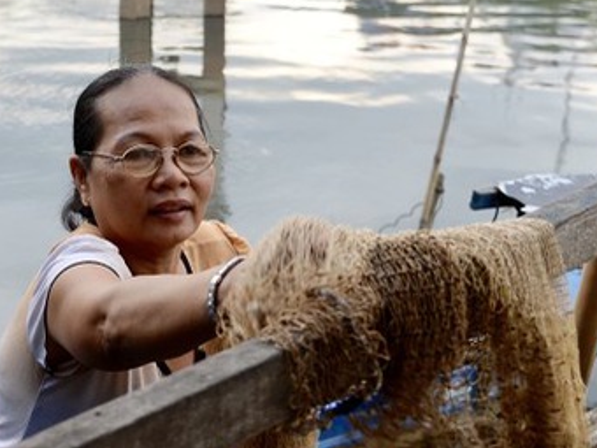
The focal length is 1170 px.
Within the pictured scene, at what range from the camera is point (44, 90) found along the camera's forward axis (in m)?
13.7

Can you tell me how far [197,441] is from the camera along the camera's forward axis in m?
1.08

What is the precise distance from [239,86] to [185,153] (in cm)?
1302

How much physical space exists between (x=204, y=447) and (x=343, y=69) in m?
14.2

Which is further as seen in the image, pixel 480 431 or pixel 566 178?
pixel 566 178

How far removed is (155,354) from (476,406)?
40cm

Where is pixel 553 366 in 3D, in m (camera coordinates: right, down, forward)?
(0.30, 0.17, 1.41)

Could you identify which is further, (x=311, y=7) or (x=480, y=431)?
(x=311, y=7)

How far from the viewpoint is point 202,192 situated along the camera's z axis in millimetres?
1593

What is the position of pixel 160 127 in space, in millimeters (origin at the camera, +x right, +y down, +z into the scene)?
(-188, -132, 1584)

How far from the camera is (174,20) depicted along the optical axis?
57.7ft

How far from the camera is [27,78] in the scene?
46.4 ft

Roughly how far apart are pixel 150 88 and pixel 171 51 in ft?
47.8

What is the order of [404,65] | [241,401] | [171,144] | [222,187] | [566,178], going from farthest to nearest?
[404,65]
[222,187]
[566,178]
[171,144]
[241,401]

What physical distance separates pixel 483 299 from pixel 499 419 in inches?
8.8

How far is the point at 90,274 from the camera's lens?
54.7 inches

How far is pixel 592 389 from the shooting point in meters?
6.78

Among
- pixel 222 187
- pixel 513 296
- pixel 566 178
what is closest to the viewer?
pixel 513 296

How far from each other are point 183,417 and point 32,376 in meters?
0.56

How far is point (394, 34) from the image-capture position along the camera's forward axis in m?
16.9

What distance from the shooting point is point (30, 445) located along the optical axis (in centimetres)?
96

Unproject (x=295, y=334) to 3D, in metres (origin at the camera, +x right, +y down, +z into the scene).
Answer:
(0.00, 0.11, 1.14)

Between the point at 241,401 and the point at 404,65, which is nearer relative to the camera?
the point at 241,401
